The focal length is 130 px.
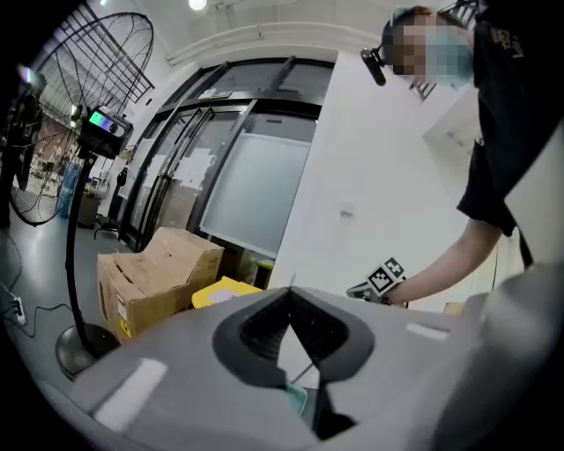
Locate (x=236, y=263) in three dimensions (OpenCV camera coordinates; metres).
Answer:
(-0.536, 0.447, 1.422)

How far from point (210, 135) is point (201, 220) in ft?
3.859

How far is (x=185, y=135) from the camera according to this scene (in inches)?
56.23

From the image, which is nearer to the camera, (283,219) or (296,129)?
(283,219)

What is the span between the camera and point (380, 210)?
83.4 cm

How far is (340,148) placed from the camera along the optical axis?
0.915 m

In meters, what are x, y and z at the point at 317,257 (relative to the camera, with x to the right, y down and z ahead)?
(0.215, 0.214, 0.825)

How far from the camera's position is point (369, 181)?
2.841ft

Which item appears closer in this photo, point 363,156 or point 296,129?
point 363,156

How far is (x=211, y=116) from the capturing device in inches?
59.65

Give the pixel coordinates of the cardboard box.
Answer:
(155, 277)

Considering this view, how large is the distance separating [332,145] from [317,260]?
2.858 ft

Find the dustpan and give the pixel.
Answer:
(295, 401)

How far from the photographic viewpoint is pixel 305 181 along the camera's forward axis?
88.0 cm

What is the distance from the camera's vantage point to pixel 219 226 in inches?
50.10

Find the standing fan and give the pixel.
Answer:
(79,167)

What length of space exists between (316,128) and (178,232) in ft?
4.547

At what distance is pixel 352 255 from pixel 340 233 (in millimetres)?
170

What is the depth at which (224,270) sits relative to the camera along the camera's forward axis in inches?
55.49

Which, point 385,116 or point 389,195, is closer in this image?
point 389,195
